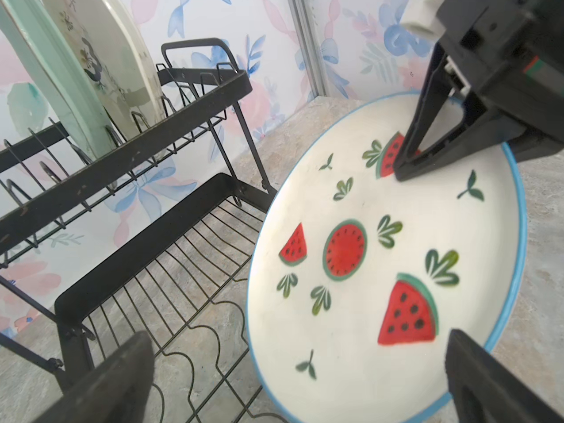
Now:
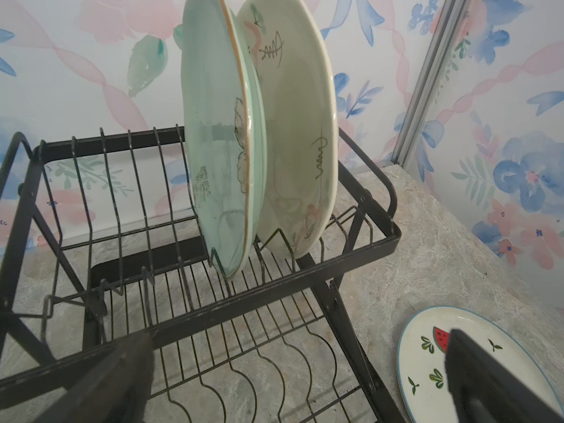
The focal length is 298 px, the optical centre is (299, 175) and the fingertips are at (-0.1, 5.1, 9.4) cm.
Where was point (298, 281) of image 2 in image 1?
[155, 132]
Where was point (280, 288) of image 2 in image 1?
[143, 141]
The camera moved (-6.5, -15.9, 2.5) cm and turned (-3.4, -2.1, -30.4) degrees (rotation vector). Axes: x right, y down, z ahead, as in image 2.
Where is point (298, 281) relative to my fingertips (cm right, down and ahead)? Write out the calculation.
Same point in image 1: (155, 132)
Lens distortion: small
Without the rotation = (155, 132) rotated by (3.4, 2.1, 30.4) degrees = (211, 51)
Parallax in y = 51 − 281 = -230 px
Pixels from centre = 51 − 175 = -124 px
Depth = (focal length × move down − pixels from centre × move ahead) ÷ parallax = (298 × (-15.9) − (-124) × 2.5) ÷ (-230) = (-4738.2 − (-310)) ÷ (-230) = -4428.2 ÷ (-230) = 19.3 cm
Right of the camera ≈ 0.0 cm
Down from the camera ≈ 6.4 cm
Offset = (right, down, depth) − fingertips = (0.0, 6.4, 19.3) − (-0.1, 5.1, 9.4) = (0.1, 1.3, 9.9) cm
If I closed now, would that point be between the fingertips? no
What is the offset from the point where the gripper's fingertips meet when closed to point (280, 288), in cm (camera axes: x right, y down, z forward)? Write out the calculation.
Same point in image 1: (143, 141)
Lens distortion: small
Without the rotation = (143, 141) rotated by (3.4, 2.1, 30.4) degrees = (197, 53)
Parallax in y = 53 − 288 = -235 px
Pixels from centre = 53 − 175 = -122 px
Depth = (focal length × move down − pixels from centre × move ahead) ÷ parallax = (298 × (-15.9) − (-122) × 2.5) ÷ (-235) = (-4738.2 − (-305)) ÷ (-235) = -4433.2 ÷ (-235) = 18.9 cm
Right of the camera ≈ -1.2 cm
Down from the camera ≈ 6.7 cm
Offset = (right, down, depth) − fingertips = (-1.2, 6.7, 18.9) − (-0.1, 5.1, 9.4) = (-1.1, 1.6, 9.5) cm
If I closed now, would that point be between the fingertips? no
